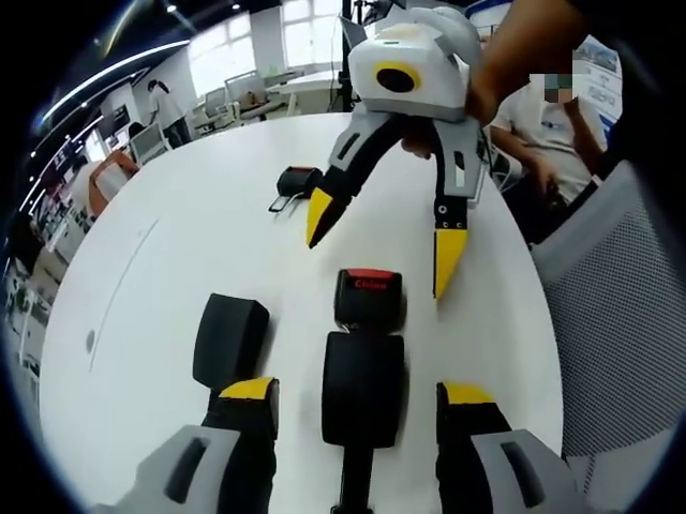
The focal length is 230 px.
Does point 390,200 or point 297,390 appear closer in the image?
point 297,390

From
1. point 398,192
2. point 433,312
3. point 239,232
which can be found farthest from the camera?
point 398,192

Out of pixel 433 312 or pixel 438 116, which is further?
pixel 433 312

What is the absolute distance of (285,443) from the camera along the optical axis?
4.76 inches

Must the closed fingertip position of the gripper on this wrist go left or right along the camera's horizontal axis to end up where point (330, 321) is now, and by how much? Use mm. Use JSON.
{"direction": "left", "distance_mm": 22}

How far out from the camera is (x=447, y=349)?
15.8 cm

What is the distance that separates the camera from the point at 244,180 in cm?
30.9

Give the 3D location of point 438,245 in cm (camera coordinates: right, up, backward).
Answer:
(5.8, 2.2, -14.6)

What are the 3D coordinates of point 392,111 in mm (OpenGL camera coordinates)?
(28, 122, -132)

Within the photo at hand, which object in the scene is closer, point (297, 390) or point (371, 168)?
point (297, 390)

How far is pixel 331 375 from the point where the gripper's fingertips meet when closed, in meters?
0.019

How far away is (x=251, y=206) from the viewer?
0.265 meters

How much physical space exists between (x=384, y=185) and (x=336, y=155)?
136 millimetres

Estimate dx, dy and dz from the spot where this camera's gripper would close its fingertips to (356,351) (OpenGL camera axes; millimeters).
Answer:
(-2, 15, -15)

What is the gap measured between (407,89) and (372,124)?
0.153ft

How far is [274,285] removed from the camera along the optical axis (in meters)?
0.195

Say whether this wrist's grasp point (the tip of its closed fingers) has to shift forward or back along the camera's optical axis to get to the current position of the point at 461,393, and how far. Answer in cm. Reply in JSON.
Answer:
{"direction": "back", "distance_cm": 2.6}

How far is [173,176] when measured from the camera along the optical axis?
14.81 inches

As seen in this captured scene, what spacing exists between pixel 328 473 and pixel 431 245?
21.7cm

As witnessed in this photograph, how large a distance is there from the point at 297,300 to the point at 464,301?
14.3 centimetres

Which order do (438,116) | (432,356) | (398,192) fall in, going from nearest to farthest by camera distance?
1. (438,116)
2. (432,356)
3. (398,192)

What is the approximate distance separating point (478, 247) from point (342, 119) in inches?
18.98

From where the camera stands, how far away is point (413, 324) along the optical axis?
0.563 feet

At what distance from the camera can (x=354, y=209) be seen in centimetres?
25.1

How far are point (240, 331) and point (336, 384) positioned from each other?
0.249 ft

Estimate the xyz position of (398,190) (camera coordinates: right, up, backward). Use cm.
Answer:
(5.7, 11.4, -27.4)

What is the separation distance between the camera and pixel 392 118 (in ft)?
0.449
